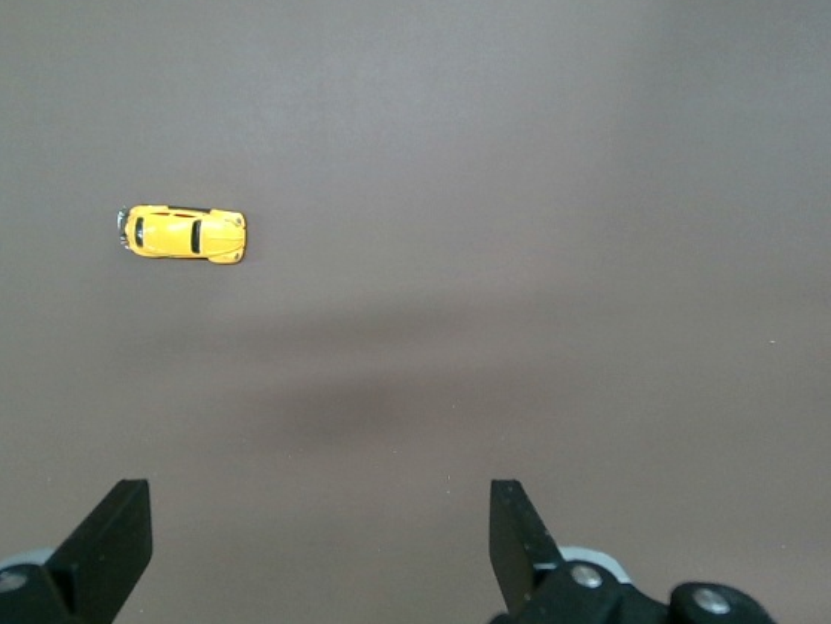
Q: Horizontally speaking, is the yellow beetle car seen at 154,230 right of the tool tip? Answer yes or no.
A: no
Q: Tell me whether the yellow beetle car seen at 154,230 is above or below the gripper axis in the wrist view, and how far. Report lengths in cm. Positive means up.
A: 7.0
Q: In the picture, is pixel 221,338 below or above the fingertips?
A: above
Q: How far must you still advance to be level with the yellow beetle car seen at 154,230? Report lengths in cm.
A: 34.5
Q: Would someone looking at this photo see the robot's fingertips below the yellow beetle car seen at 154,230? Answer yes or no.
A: yes
